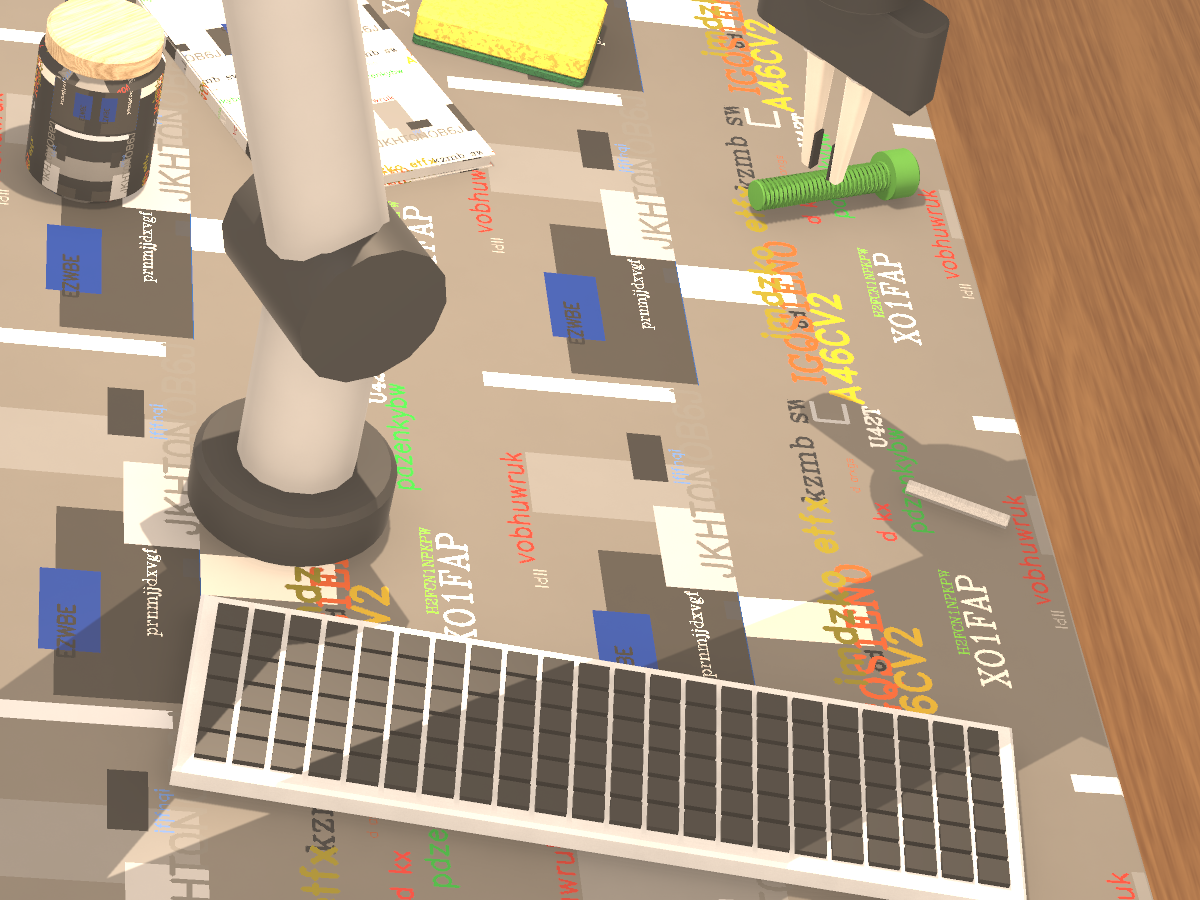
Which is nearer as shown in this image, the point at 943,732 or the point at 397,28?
the point at 943,732

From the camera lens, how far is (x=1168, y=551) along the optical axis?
3.12 metres

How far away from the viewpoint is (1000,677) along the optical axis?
78.64 inches

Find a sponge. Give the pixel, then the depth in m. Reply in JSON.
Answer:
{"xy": [516, 34], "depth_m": 2.340}

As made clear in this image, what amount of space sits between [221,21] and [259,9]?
603 millimetres

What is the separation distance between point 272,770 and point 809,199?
637 millimetres

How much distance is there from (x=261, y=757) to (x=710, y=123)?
2.256ft

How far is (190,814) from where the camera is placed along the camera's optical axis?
180.1 centimetres

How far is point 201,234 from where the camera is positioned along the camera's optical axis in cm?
215.6

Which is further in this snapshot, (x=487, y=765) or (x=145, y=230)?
(x=145, y=230)

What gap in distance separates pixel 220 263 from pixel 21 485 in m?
0.24

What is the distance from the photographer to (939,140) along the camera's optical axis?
11.590ft

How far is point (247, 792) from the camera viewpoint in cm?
181.2

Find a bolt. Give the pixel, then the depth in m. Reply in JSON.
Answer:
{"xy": [859, 179], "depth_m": 2.297}

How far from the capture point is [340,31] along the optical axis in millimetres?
1742

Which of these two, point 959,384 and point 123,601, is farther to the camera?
point 959,384

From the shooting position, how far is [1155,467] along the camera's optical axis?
3207mm

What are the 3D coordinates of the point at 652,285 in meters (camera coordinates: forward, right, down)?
(2.206, 0.032, -0.099)

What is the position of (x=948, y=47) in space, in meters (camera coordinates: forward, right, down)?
(3.664, 0.348, -0.401)
